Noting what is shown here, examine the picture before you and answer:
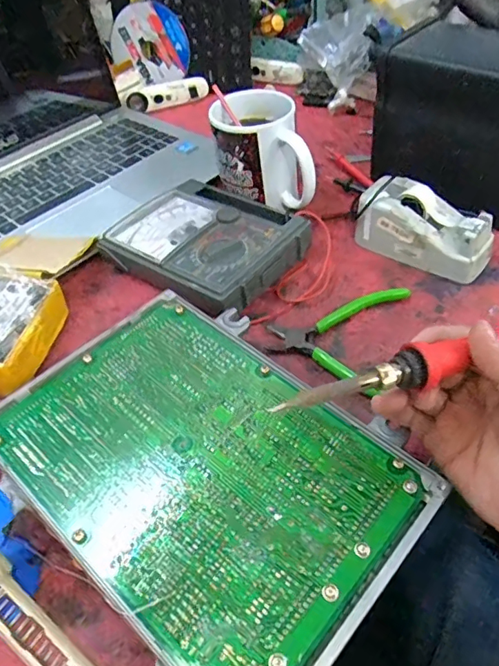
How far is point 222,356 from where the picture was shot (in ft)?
1.17

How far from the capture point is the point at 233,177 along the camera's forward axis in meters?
0.49

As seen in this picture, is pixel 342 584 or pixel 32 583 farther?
pixel 32 583

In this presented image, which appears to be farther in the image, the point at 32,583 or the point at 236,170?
the point at 236,170

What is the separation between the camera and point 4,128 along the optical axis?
0.72 m

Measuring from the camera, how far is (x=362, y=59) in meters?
0.63

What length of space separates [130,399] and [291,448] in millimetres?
110

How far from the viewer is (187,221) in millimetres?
467

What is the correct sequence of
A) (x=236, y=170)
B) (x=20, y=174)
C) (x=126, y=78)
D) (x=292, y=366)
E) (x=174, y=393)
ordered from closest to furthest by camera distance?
1. (x=174, y=393)
2. (x=292, y=366)
3. (x=236, y=170)
4. (x=20, y=174)
5. (x=126, y=78)

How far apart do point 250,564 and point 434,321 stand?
239mm

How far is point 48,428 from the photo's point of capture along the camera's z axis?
0.33m

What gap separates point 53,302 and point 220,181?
210mm

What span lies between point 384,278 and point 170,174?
0.908 feet

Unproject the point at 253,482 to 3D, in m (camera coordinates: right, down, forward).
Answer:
(0.004, 0.085, 0.293)

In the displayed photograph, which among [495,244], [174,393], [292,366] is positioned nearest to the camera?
[174,393]

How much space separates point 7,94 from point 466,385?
85.6 centimetres

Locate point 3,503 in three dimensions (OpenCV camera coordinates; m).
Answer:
(-0.125, 0.087, 0.273)

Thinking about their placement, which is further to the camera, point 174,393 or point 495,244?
point 495,244

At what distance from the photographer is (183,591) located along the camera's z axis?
25.8 centimetres

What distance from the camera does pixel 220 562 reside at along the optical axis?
10.45 inches

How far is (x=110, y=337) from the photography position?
37.5 centimetres

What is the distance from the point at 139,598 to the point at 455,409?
0.20 meters

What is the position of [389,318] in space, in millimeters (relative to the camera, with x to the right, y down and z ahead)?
(115, -11, 406)
